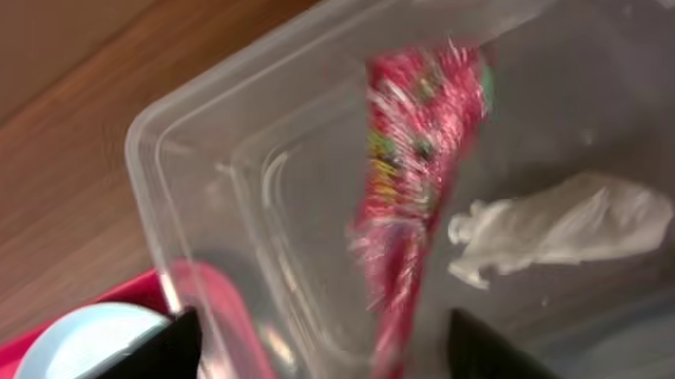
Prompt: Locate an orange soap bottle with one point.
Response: Orange soap bottle not visible

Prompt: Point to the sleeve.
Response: Sleeve not visible

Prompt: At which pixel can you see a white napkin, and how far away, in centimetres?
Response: 565,225, 20.3 centimetres

